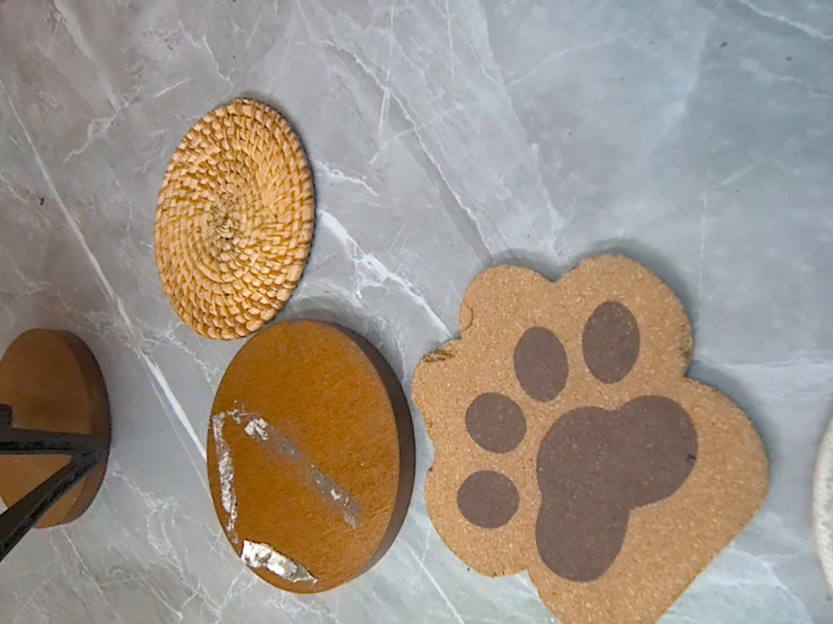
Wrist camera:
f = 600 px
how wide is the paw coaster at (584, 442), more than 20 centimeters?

Nope.

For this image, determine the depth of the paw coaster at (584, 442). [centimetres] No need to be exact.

Around 20 centimeters.

